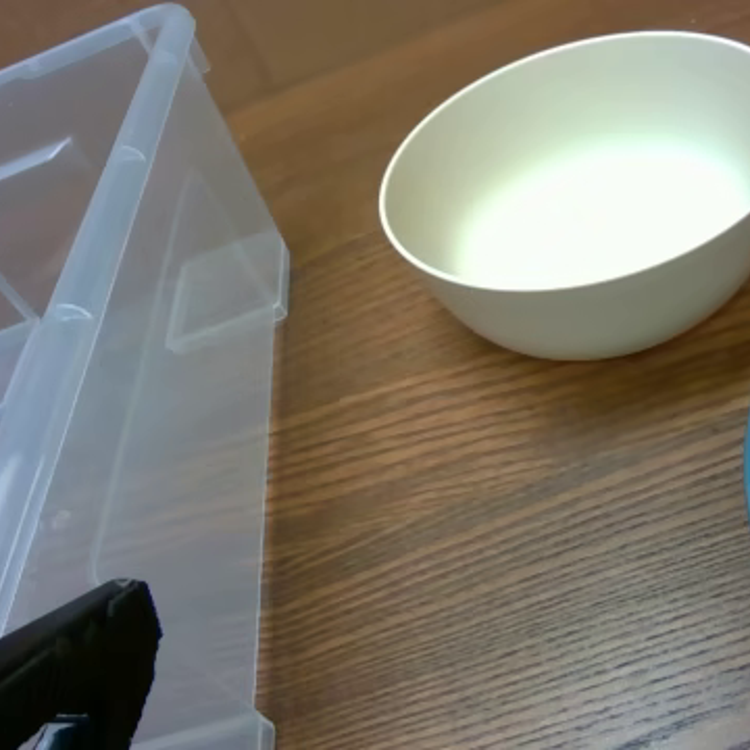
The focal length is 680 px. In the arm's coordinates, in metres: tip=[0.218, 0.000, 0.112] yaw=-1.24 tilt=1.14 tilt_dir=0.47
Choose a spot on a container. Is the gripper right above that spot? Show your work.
Container: pixel (40, 342)
Going straight down, the gripper lands: below the image
Error right in the image: about -0.109 m
Error up in the image: about 0.077 m
Image right, in the arm's axes = (cos(yaw), sin(yaw)) = (cos(-1.24), sin(-1.24)) = (0.325, -0.946)
Image up, in the arm's axes = (-sin(yaw), cos(yaw)) = (0.946, 0.325)
Move = error right * image right + error up * image up = -0.109 * (0.325, -0.946) + 0.077 * (0.946, 0.325) = (0.037, 0.128) m
Goal = tip + move = (0.218, 0.000) + (0.037, 0.128) = (0.255, 0.128) m
Distance to move = sqrt(0.037^2 + 0.128^2) = 0.133 m
Lined up (within 0.02 m)? 0.133 >= 0.02, so no
